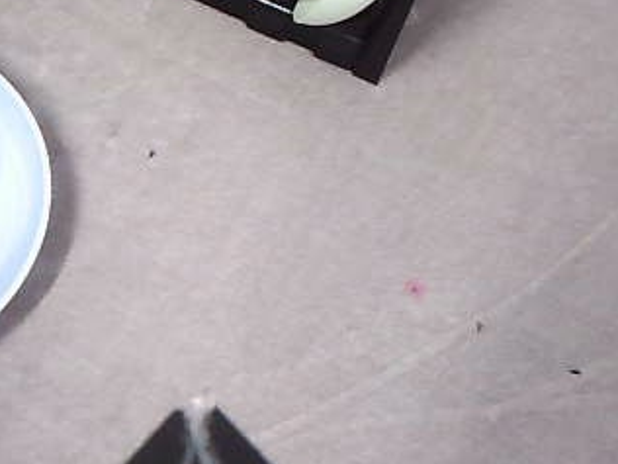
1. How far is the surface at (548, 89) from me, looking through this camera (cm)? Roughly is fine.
Around 55 centimetres.
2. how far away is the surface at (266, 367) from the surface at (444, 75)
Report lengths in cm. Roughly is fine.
Around 21 centimetres.
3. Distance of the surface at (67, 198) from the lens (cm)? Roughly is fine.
Around 46 centimetres.
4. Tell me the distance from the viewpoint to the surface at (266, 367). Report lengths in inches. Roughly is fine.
Around 17 inches.
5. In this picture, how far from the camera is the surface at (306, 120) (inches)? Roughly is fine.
Around 20 inches.
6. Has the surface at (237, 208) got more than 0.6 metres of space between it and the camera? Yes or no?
No.
